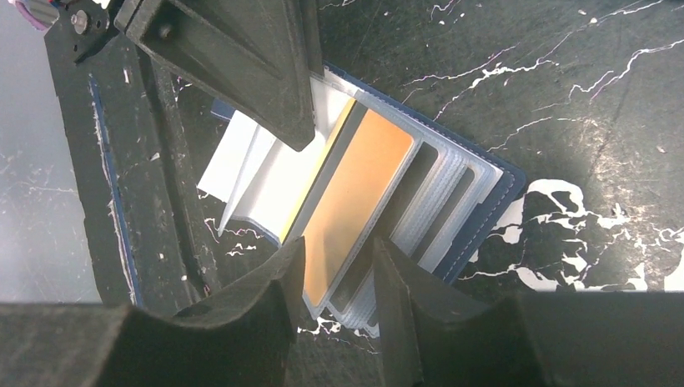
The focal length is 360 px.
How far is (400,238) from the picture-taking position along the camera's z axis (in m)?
0.145

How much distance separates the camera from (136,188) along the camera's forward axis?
0.292 m

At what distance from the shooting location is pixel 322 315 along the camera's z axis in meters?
0.205

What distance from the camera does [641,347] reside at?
31 mm

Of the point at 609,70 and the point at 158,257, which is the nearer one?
the point at 609,70

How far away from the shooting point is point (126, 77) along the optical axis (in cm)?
29.5

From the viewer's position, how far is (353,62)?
190mm

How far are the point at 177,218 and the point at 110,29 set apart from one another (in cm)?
17.0

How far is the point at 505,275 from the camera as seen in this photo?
0.513 feet

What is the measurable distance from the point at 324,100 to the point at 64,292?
1.136 feet

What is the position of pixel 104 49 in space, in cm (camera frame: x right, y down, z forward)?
(-20.3, -12.3, 30.9)

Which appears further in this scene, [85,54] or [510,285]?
[85,54]

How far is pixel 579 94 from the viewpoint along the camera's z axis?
0.141 m

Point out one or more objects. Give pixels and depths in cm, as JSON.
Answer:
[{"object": "flat orange card", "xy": [356, 188], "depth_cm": 15.5}, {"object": "card holder", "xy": [492, 190], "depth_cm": 15.0}]

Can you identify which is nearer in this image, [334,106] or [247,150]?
[334,106]

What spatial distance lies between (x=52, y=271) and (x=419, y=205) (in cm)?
39.9

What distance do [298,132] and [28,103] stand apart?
14.95 inches

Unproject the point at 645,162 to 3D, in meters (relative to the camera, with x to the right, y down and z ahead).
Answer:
(0.112, -0.012, 0.132)
